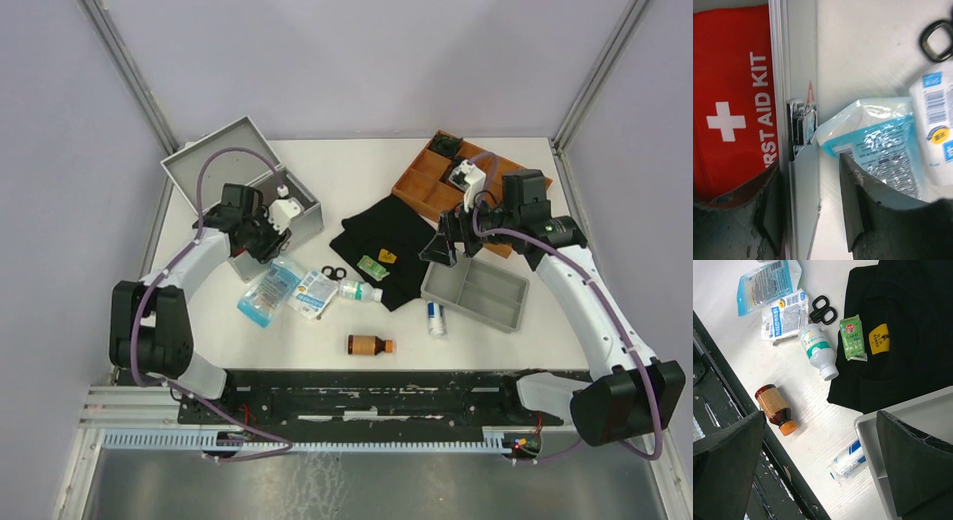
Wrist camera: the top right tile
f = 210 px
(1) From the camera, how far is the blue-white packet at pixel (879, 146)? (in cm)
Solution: 20.3
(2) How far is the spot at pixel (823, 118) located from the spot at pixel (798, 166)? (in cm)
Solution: 9.5
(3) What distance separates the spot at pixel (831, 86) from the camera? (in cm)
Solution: 20.5
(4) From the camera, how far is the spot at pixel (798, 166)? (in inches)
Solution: 5.0
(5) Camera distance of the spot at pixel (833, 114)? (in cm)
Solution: 21.2
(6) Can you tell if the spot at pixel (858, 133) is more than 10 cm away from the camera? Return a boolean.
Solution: True
